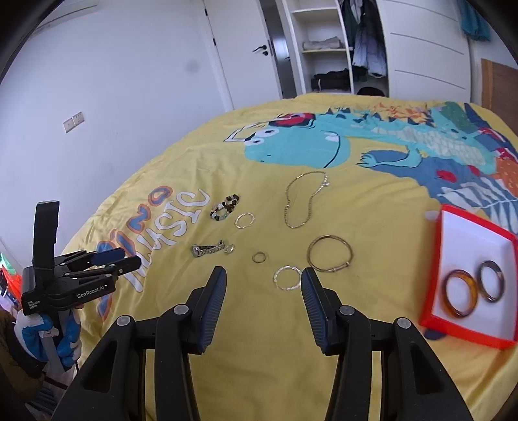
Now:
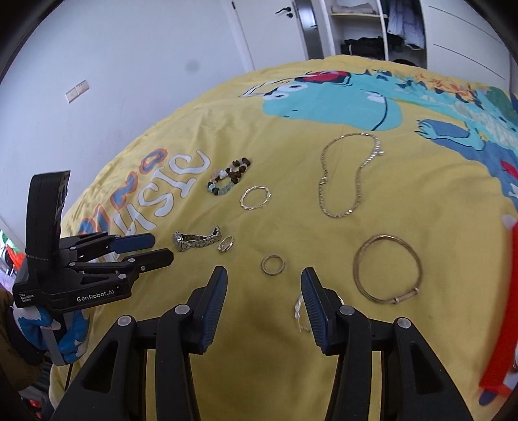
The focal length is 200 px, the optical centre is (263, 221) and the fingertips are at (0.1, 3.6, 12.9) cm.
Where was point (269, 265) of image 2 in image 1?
[257, 257]
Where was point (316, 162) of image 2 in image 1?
[283, 195]
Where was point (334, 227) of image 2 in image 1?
[294, 233]
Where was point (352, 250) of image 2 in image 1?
[305, 245]
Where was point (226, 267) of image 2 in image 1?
[225, 267]
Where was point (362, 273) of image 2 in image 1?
[312, 257]
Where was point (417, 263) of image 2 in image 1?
[348, 248]
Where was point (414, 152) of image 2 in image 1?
[353, 180]
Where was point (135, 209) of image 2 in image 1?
[154, 232]
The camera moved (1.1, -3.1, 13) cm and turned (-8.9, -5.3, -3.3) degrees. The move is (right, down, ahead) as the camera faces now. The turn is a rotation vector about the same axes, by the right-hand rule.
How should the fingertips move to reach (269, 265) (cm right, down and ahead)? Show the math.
In image 1: (257, 257)
Lens distortion: small
With the camera's turn undone = (257, 257) rotated by (8.9, 5.3, 3.3) degrees = (274, 226)
Disparity in y = 226 - 265 = -39 px
Pixels from centre = 226 - 221 = 5 px
Depth = (focal length * move down - pixels from centre * move ahead) / disparity = (200 * (-3.1) - 5 * 13) / (-39) = (-620 - 65) / (-39) = -685 / (-39) = 17.6 cm
Right of the camera = (x - centre x) * depth / focal length = (269 - 263) * 17.6 / 200 = 0.5 cm
Down from the camera = (y - centre y) * depth / focal length = (265 - 221) * 17.6 / 200 = 3.9 cm
From the fingertips = (right, down, depth) - fingertips = (0.5, 3.9, 17.6) - (0.1, 3.6, 12.9) = (0.4, 0.3, 4.7) cm
Between the fingers? no
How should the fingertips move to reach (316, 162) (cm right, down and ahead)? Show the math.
In image 1: (283, 195)
Lens distortion: too large to triangulate
Depth: about 24.6 cm
Right of the camera: about 6.9 cm
Down from the camera: about -7.7 cm
From the fingertips = (right, down, depth) - fingertips = (6.9, -7.7, 24.6) - (0.1, 3.6, 12.9) = (6.8, -11.3, 11.7) cm
Between the fingers? no
